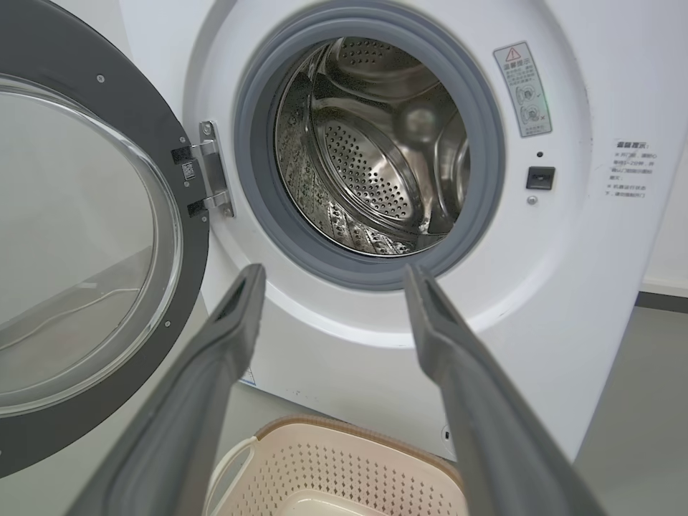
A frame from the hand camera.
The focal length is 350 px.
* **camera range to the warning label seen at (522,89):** 12.5 inches
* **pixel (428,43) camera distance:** 13.0 inches
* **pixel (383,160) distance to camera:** 31.3 inches
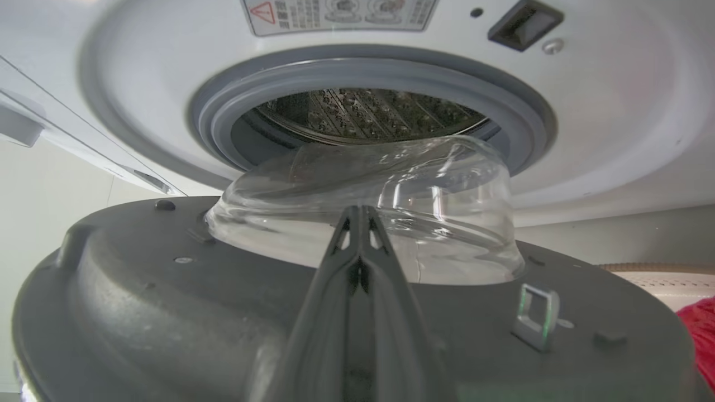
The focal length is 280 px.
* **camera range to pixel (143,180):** 15.9 inches
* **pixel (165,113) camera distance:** 8.6 inches
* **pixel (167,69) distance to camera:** 6.5 inches
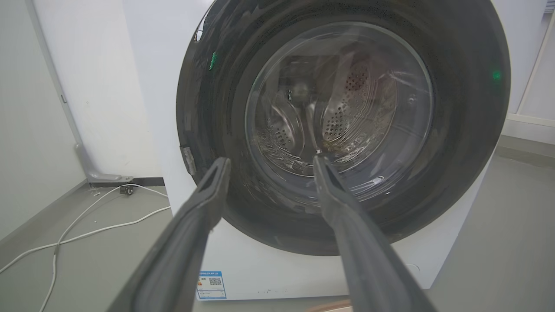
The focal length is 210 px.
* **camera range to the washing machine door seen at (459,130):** 12.7 inches
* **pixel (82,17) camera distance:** 30.1 inches
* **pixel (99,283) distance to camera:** 24.1 inches
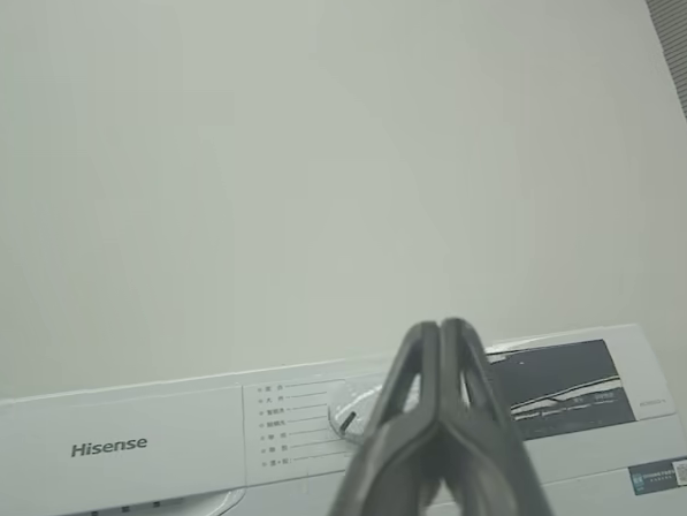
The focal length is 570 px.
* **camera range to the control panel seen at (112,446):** 18.6 inches
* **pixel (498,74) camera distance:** 52.5 inches
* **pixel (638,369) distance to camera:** 20.0 inches
